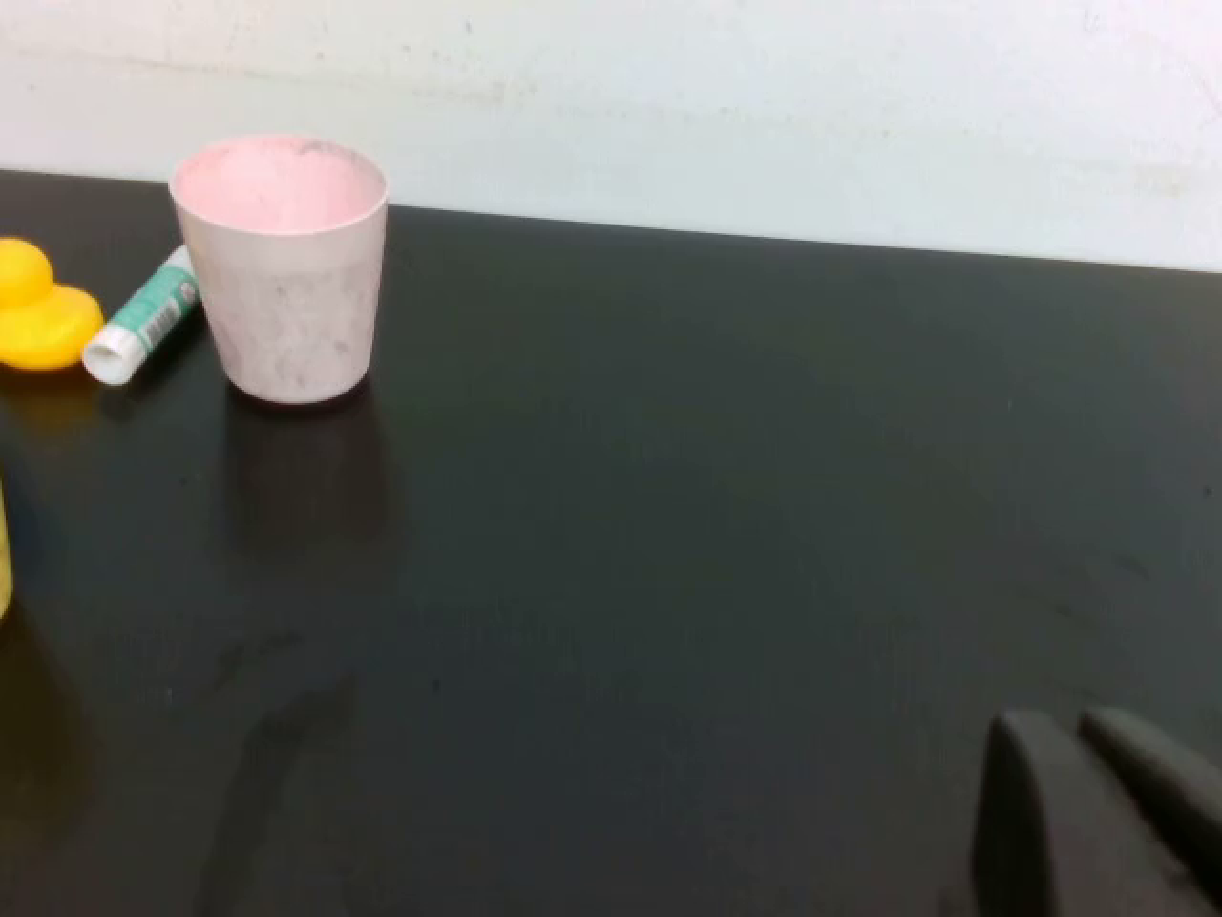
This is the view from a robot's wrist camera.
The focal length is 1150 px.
To fit around the pink cup, the fingers should spread 0.069 m.
Taking its longest dimension, the pink cup measures about 0.109 m.
Looking through the camera, the pink cup is about 0.485 m away.
